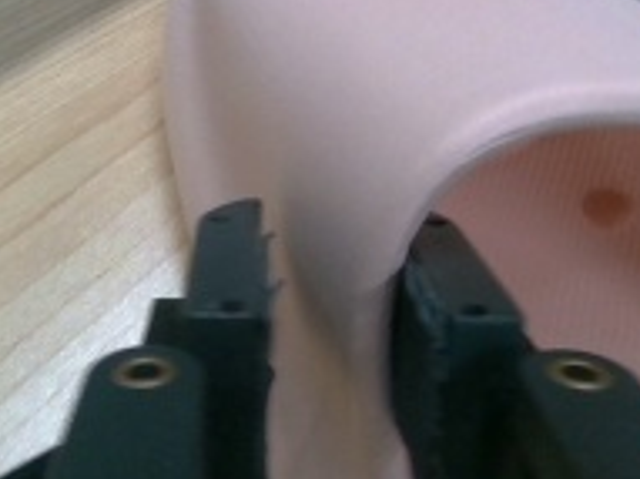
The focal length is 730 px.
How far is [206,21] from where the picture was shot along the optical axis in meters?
0.150

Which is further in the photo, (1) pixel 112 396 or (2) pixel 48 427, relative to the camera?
(2) pixel 48 427

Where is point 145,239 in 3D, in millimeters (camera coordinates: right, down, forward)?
(-38, 0, 156)

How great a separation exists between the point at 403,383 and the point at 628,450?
0.095 feet

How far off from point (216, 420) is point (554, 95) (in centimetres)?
5.1

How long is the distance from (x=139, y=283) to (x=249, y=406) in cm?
7.8

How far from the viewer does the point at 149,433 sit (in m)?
0.064

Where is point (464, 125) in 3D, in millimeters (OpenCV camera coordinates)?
(16, -12, 81)

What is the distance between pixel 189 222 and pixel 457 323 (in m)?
0.089

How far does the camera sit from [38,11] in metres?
0.183

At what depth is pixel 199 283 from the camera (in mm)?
84

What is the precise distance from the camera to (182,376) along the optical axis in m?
0.072

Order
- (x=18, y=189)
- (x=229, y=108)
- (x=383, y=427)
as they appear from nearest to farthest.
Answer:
(x=383, y=427)
(x=229, y=108)
(x=18, y=189)

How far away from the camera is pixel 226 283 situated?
0.084 meters

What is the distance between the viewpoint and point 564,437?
0.065 metres

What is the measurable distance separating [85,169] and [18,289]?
0.033m

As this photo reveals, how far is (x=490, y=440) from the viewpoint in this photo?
80mm

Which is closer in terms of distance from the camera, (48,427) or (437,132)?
(437,132)

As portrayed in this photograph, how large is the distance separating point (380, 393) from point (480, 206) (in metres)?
0.087

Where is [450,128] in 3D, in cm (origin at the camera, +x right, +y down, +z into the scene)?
(1.4, -1.2, 8.2)

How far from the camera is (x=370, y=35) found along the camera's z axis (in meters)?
0.100

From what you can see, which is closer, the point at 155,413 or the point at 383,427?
the point at 155,413

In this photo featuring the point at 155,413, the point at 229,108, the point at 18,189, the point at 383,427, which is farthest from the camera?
the point at 18,189
